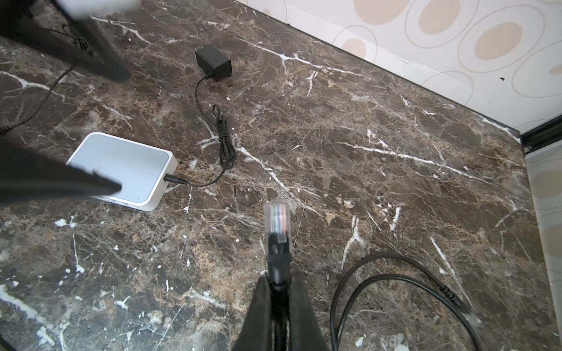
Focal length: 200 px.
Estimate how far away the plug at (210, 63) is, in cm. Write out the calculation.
Actual size ≈ 4.3 cm
Edge pixels: (202, 70), (224, 54)
Size in the image = √((224 − 202)² + (70 − 54)²) = 27 px
Depth = focal length × actual size ÷ size in the image = 200 × 4.3 ÷ 27 = 31.9 cm
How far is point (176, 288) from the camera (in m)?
0.209
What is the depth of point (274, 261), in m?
0.088
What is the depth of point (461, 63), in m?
0.395
